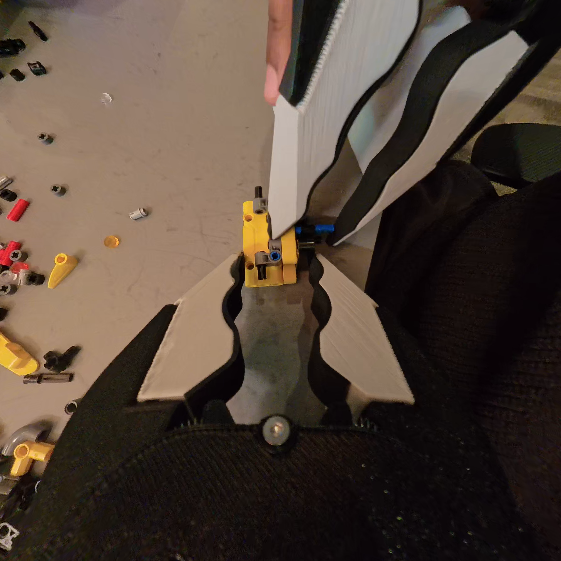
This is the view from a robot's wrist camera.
In this image, the depth of the spot at column 290, row 107 is roughly 7.7 centimeters.
Relative to the camera, the blue pin at column 323, row 228 sits at a depth of 13.8 centimeters.
The orange stud at column 111, row 241 lies at roughly 15.5 centimeters from the camera.
In the real scene, the blue pin at column 323, row 228 and the tan table at column 181, row 121 are separated by 13.9 centimeters, point to point.
